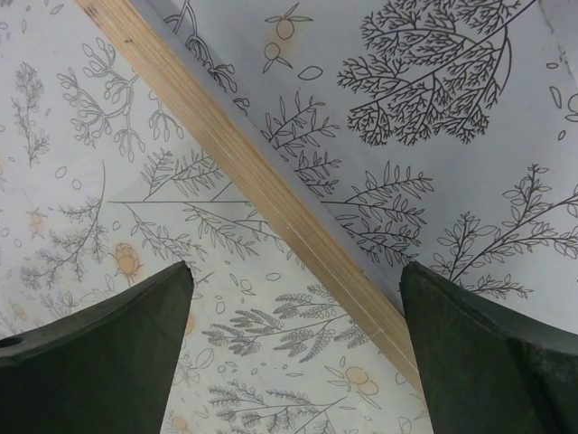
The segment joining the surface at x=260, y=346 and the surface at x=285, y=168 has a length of 0.097 m.
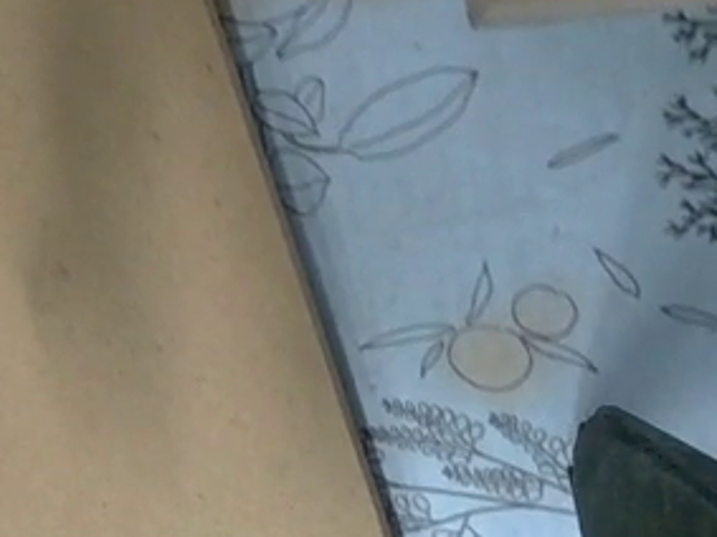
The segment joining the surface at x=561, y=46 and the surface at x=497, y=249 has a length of 0.028 m.
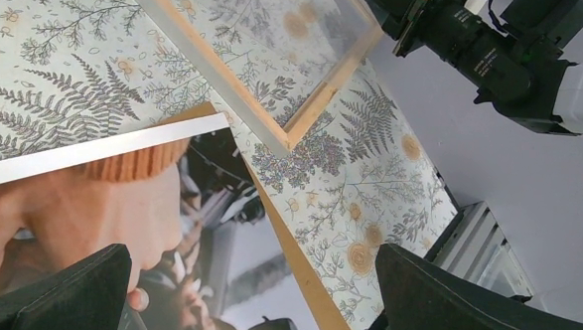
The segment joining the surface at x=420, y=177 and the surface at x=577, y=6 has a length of 0.270 m.
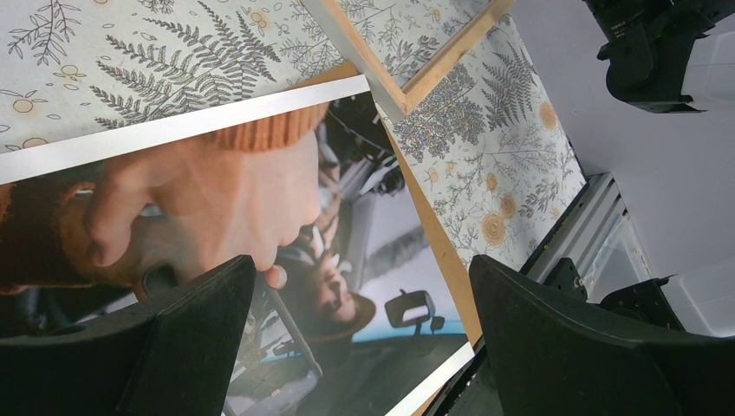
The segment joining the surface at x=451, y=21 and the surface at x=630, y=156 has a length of 0.375 m.
